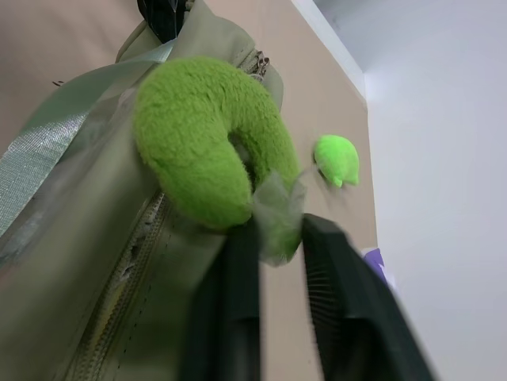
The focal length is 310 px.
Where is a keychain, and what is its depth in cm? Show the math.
Location: (337, 159)
Edges: (336, 136), (336, 186)
Apparent span = 186 - 136 = 50 px
True span ≈ 7.6 cm
Distance from the camera = focal length * true span / apparent span = 310 * 7.6 / 50 = 47.1 cm
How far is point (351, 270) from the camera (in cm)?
7.1
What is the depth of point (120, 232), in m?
0.09
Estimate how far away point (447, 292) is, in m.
0.48
